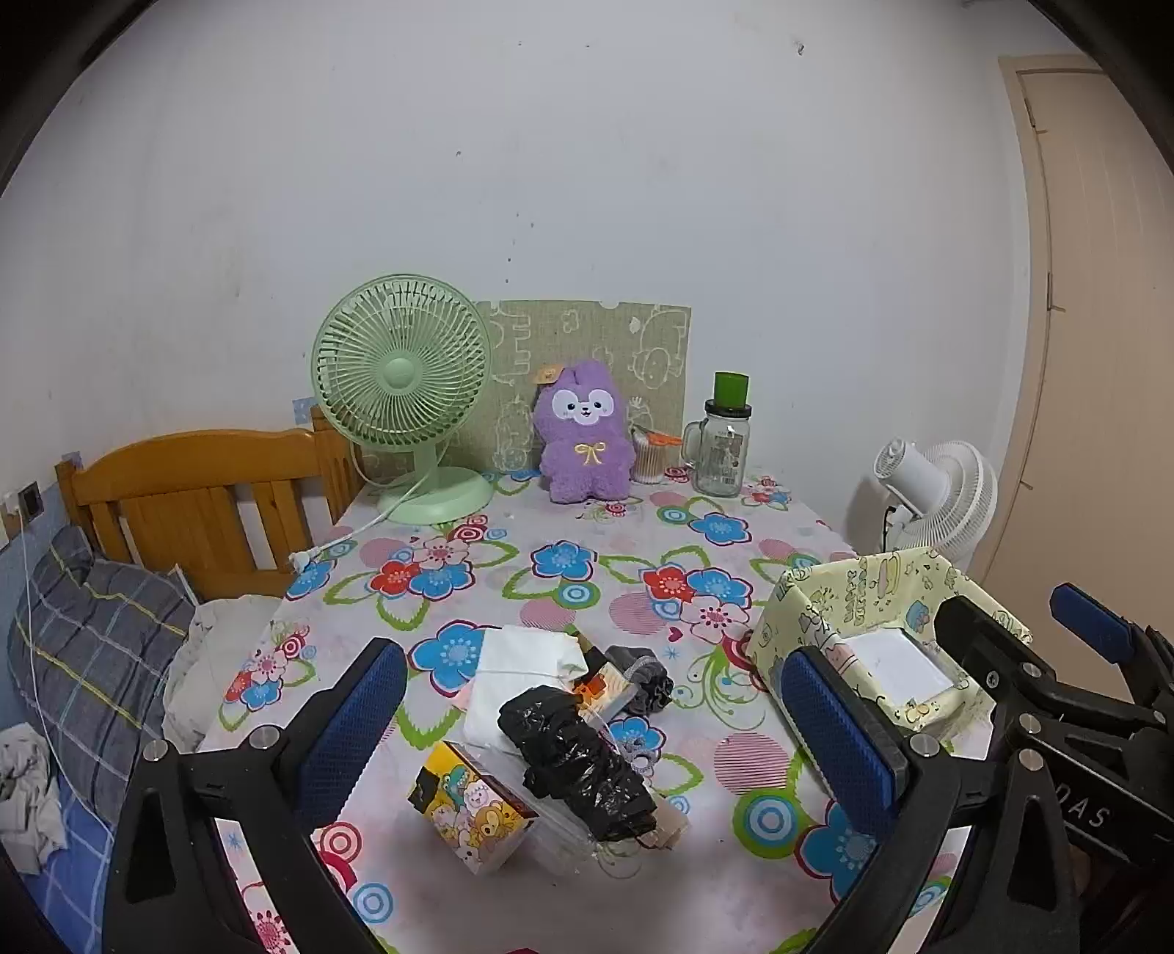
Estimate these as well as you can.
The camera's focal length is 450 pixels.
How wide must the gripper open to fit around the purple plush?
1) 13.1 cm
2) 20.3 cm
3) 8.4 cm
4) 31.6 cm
1)
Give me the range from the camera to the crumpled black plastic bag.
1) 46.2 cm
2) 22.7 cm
2)
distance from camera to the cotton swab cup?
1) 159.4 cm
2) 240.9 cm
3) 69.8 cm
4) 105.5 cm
3)
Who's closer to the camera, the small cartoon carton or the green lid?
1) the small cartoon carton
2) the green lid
1)
